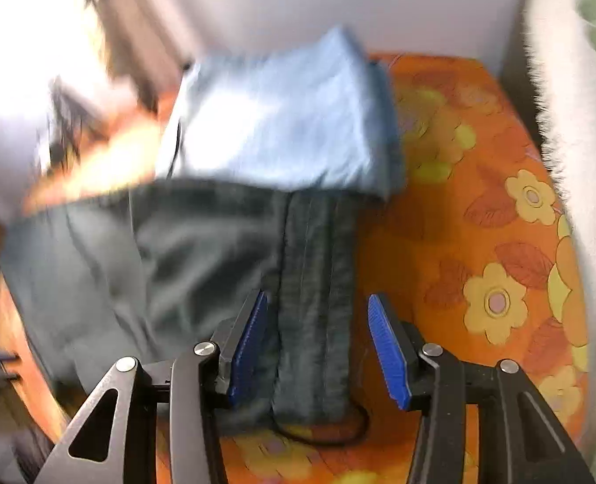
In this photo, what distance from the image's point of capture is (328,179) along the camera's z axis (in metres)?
0.195

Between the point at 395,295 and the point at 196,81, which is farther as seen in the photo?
the point at 196,81

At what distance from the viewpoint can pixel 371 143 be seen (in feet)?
0.658

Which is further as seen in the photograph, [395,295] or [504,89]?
[504,89]

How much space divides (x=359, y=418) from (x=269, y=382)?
7.5 centimetres

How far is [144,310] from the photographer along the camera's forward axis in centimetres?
20.4

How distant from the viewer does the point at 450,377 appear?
60mm

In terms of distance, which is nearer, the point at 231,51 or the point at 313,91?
the point at 313,91

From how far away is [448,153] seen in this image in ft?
0.792

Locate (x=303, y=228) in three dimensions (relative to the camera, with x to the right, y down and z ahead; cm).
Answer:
(0.4, -0.9, 17.6)

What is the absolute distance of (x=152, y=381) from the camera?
0.216ft

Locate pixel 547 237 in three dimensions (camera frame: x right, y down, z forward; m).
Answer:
(0.241, -0.001, 0.182)

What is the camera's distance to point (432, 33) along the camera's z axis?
0.923 ft

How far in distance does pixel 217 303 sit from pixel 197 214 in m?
0.070

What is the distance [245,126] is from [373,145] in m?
0.131

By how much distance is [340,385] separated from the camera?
14.5 centimetres

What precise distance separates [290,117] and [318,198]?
11.3 cm

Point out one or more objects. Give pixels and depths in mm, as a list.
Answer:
- ribbed waistband (318,259): 168 mm
- pants (173,268): 198 mm
- folded light blue garment (278,118): 248 mm
- black drawstring (336,435): 163 mm
